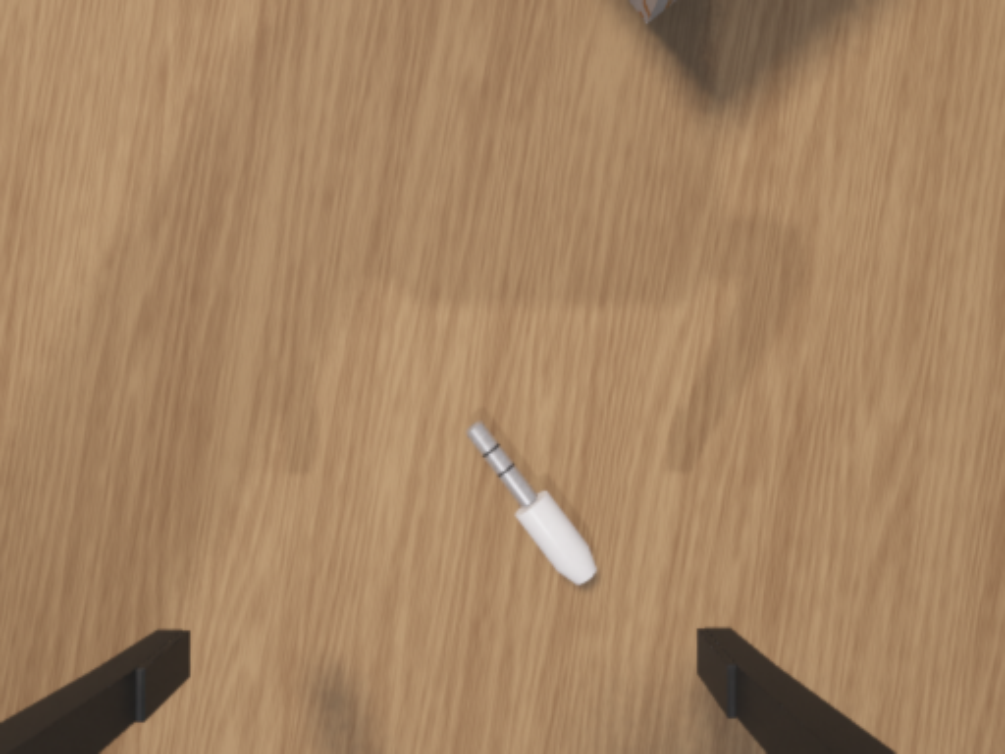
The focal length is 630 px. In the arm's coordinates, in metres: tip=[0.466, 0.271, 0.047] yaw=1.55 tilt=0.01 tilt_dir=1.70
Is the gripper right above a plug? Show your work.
Plug: at (536, 511)
Going straight down, the gripper lands at: (459, 564)
Error right in the image ≈ 0.024 m
Error up in the image ≈ 0.019 m
Image right, in the arm's axes = (cos(yaw), sin(yaw)) = (cos(1.55), sin(1.55)) = (0.021, 1.000)
Image up, in the arm's axes = (-sin(yaw), cos(yaw)) = (-1.000, 0.021)
Move = error right × image right + error up × image up = 0.024 × (0.021, 1.000) + 0.019 × (-1.000, 0.021) = (-0.018, 0.024) m
New position = tip + move = (0.466, 0.271) + (-0.018, 0.024) = (0.448, 0.295) m
Length of the move = √((-0.018)² + 0.024²) = 0.030 m
Lined up (within 0.02 m)? 0.030 ≥ 0.02, so no
